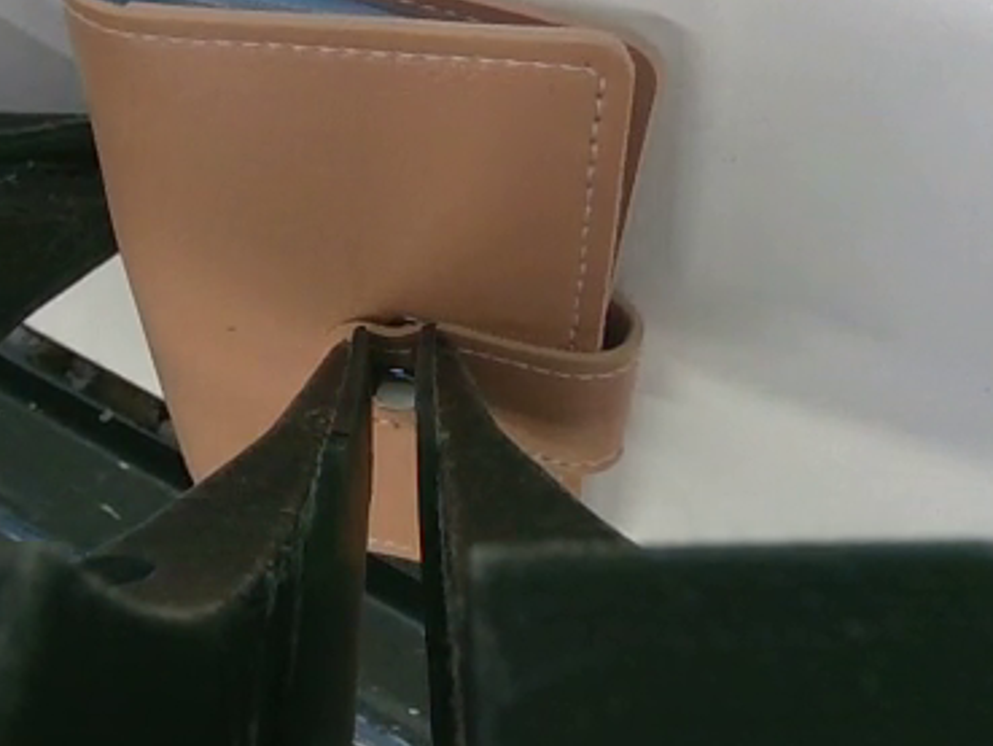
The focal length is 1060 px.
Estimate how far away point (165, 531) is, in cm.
8.4
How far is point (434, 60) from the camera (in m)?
0.122
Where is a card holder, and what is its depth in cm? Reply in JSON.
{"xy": [337, 138], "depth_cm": 13.1}
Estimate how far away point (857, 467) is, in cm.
14.9
